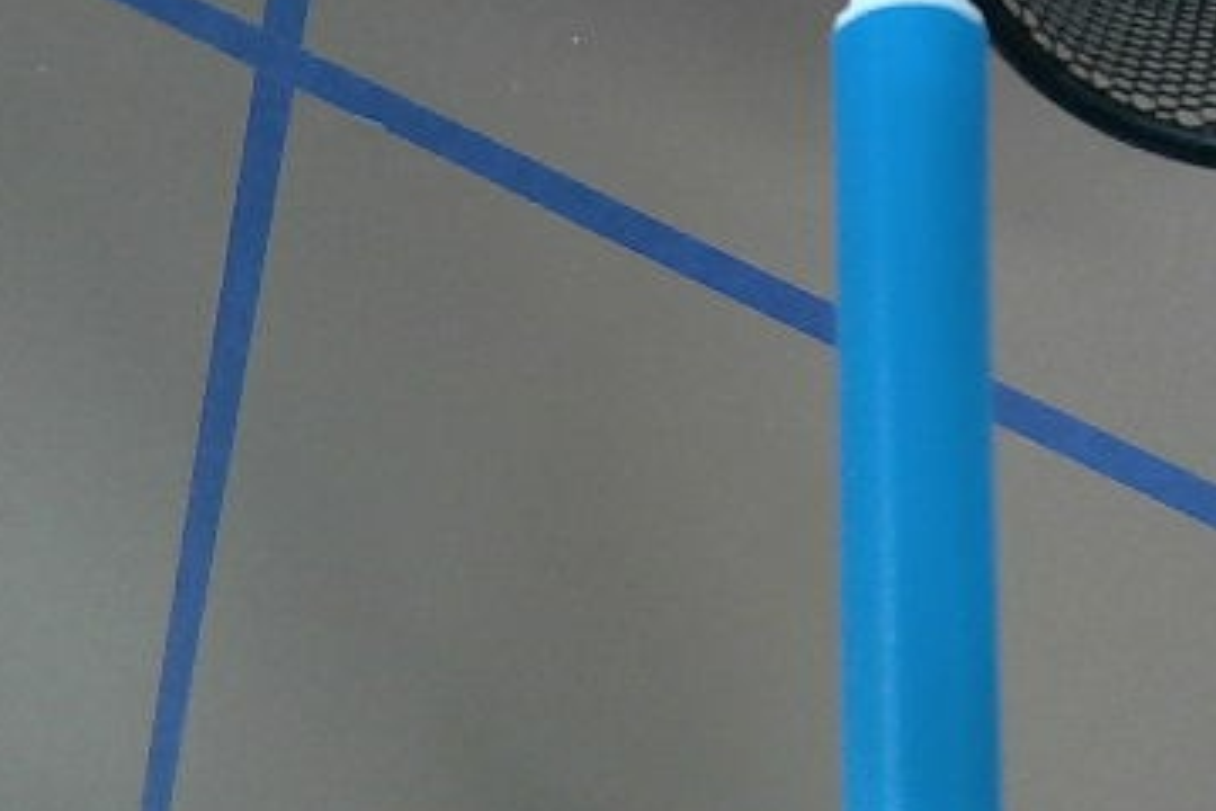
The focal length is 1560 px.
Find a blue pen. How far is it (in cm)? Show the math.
Position in the image: (910, 45)
Opposite edges: (847, 572), (996, 570)
Apparent span = √((996 − 847)² + (572 − 570)²) = 149 px
Actual span ≈ 1.3 cm
Distance from the camera = focal length × actual span / apparent span = 1560 × 1.3 / 149 = 13.6 cm
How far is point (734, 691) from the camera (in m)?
0.405
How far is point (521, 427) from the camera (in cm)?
38.4
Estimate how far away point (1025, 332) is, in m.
0.330
